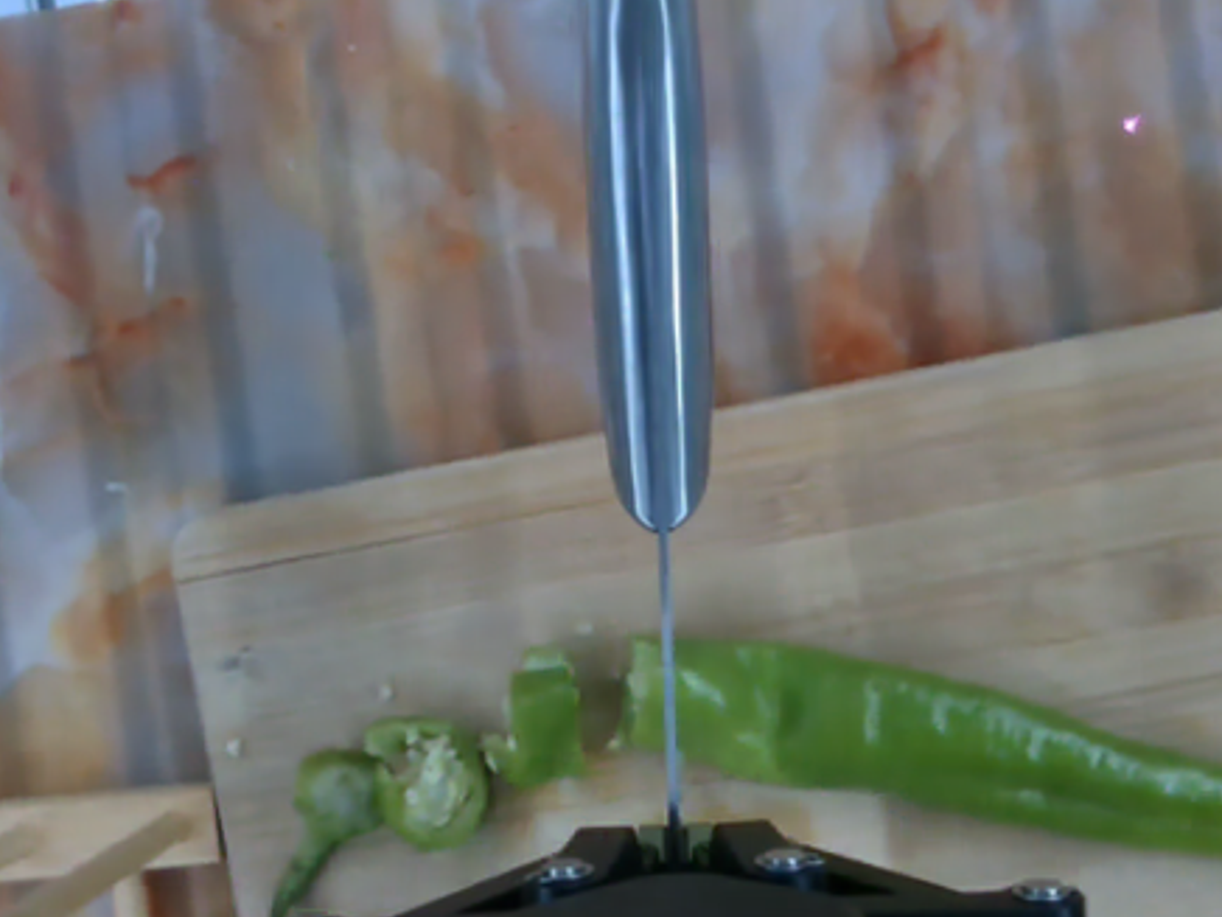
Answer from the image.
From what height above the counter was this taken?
361 mm
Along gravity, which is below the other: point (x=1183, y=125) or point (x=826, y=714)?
point (x=1183, y=125)
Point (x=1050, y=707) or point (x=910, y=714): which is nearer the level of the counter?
point (x=1050, y=707)
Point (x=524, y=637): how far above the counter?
16 mm
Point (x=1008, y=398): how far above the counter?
16 mm
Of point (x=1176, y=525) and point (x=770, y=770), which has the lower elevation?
point (x=1176, y=525)
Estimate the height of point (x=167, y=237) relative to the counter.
0 mm
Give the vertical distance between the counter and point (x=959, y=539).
16 mm
